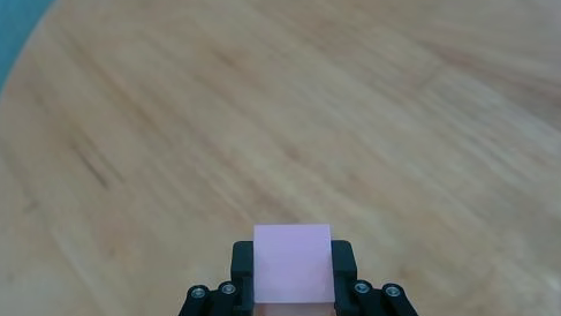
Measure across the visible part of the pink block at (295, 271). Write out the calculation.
True size ≈ 2.9 cm
Endpoints: (254, 271), (332, 271)
Apparent size = 332 − 254 = 78 px
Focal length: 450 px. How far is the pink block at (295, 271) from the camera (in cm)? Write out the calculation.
Distance from the camera = focal length × true size ÷ apparent size = 450 × 2.9 ÷ 78 = 16.7 cm
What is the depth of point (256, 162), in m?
0.239
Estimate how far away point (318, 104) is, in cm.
25.6
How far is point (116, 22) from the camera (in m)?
0.308
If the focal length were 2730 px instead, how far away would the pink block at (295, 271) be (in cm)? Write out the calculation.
Distance from the camera = focal length × true size ÷ apparent size = 2730 × 2.9 ÷ 78 = 101.5 cm
